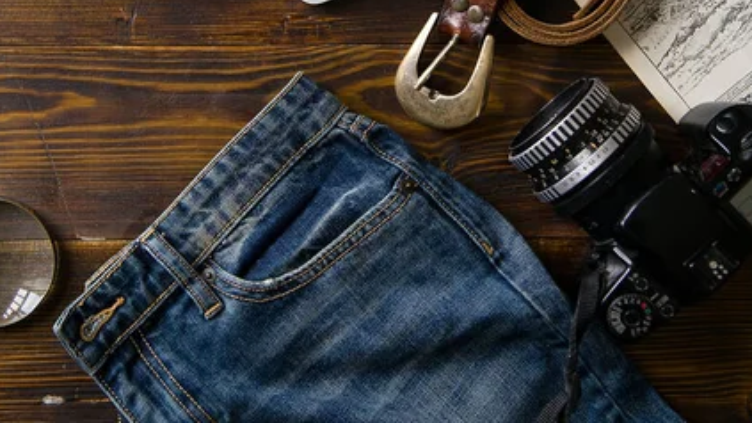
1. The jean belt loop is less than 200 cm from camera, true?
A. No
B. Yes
B
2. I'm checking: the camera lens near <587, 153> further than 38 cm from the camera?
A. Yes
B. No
A
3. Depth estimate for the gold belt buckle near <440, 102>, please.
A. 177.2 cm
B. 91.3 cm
B
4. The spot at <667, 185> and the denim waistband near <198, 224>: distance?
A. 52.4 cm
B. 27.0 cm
B
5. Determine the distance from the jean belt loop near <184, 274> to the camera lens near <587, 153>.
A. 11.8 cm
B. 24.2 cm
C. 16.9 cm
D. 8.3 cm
B
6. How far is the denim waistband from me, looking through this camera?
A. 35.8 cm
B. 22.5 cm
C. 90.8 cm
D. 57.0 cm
C
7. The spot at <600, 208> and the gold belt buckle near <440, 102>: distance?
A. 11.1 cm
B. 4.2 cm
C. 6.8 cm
A
